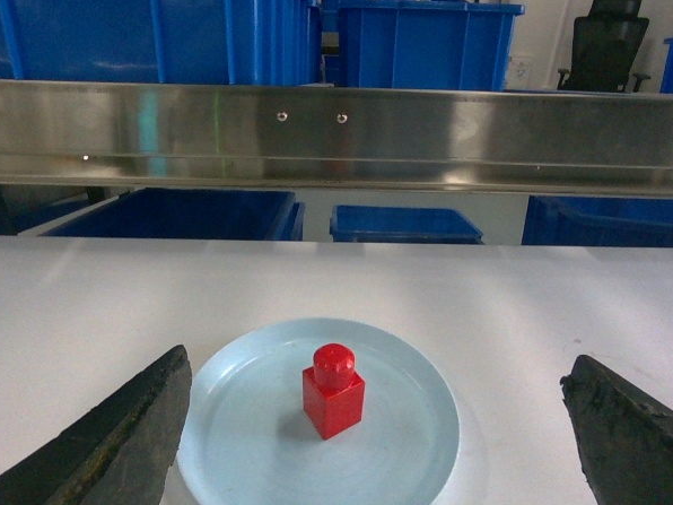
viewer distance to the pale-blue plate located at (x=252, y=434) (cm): 29
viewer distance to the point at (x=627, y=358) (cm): 38
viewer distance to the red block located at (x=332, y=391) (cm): 28
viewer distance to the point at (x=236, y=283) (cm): 46
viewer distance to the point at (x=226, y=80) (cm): 40
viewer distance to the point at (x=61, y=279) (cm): 45
